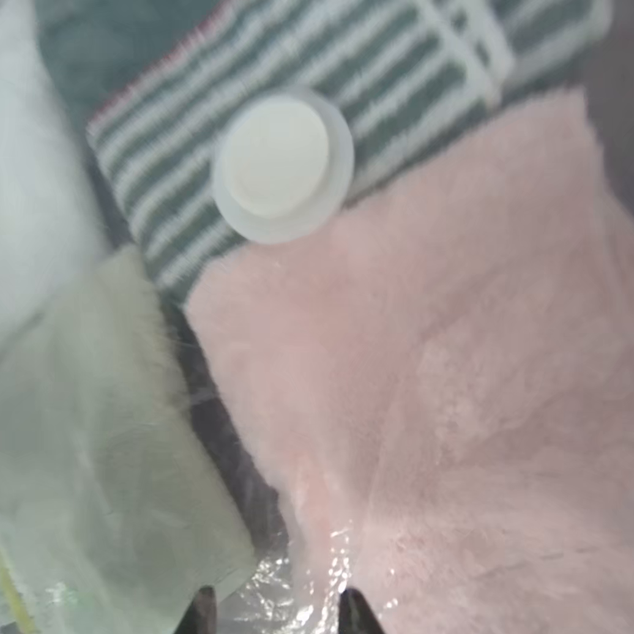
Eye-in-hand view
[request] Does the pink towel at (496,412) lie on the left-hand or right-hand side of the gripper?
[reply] Should be right.
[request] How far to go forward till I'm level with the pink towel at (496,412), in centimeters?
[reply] 4.9 centimeters or so.
